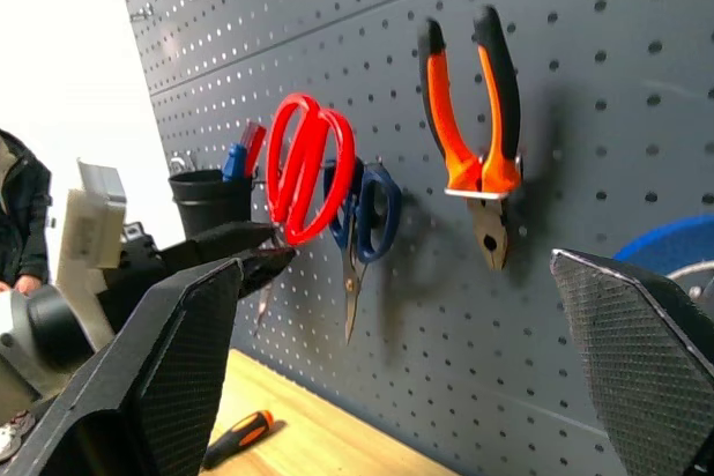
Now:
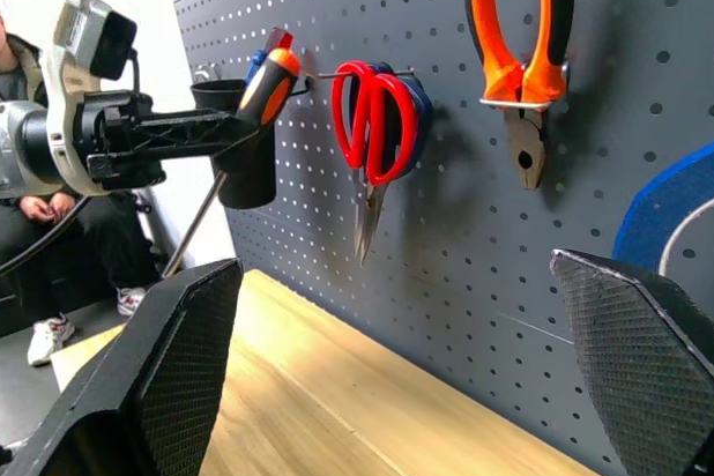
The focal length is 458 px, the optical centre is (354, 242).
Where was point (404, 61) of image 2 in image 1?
[373, 152]
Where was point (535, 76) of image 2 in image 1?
[492, 170]
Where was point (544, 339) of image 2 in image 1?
[525, 410]
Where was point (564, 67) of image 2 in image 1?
[517, 159]
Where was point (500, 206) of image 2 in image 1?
[471, 284]
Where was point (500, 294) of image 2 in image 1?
[478, 367]
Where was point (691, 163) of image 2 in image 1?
[636, 247]
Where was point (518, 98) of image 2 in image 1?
[479, 189]
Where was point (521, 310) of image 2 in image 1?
[500, 383]
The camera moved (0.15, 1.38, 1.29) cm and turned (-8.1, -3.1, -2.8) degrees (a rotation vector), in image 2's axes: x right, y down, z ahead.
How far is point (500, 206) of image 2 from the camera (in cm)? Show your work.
Same point in image 1: (471, 284)
Lens distortion: small
Without the rotation = (471, 284) rotated by (8.1, 3.1, 2.8) degrees = (497, 226)
Disparity in y = 226 - 206 = 20 px
Pixels from centre = 226 - 242 = -16 px
Depth = (focal length * move down - pixels from centre * move ahead) / disparity = (458 * 1.38 - (-16) * 1.29) / 20 = (632.04 - (-20.64)) / 20 = 652.68 / 20 = 32.6 cm
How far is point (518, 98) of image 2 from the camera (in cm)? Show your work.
Same point in image 1: (479, 189)
Lens distortion: small
Without the rotation = (479, 189) rotated by (8.1, 3.1, 2.8) degrees = (514, 128)
Disparity in y = 128 - 98 = 30 px
Pixels from centre = 128 - 242 = -114 px
Depth = (focal length * move down - pixels from centre * move ahead) / disparity = (458 * 1.38 - (-114) * 1.29) / 30 = (632.04 - (-147.06)) / 30 = 779.1 / 30 = 26.0 cm
